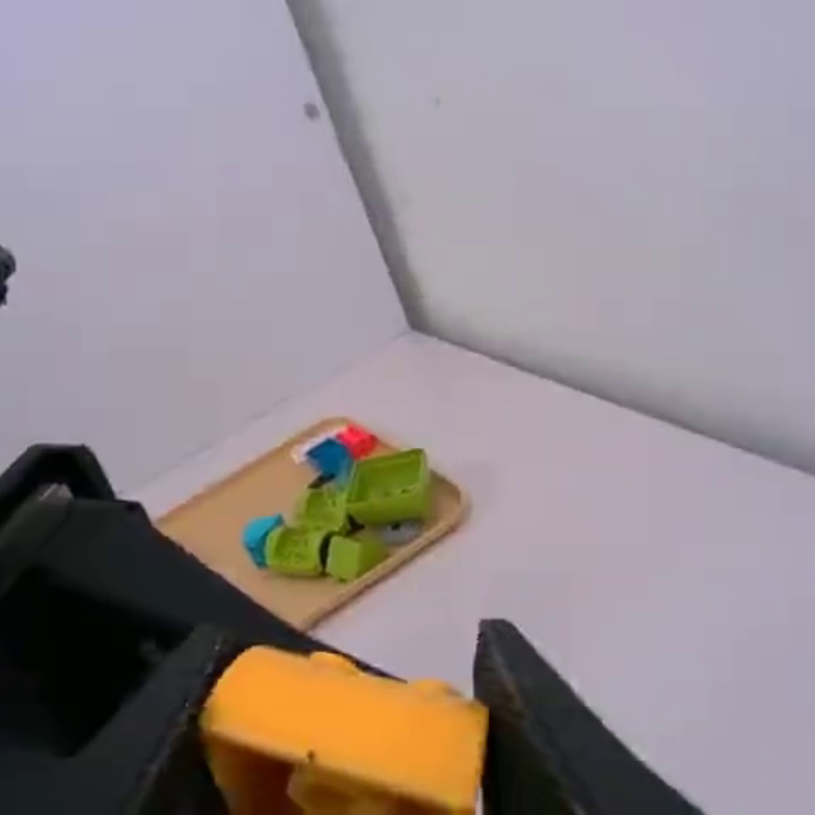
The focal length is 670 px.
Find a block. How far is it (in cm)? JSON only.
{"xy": [350, 556], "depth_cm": 50.8}
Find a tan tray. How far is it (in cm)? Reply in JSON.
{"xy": [269, 484], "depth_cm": 69.2}
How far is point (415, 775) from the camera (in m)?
0.070
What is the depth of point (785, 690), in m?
0.333
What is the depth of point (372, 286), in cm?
88.0
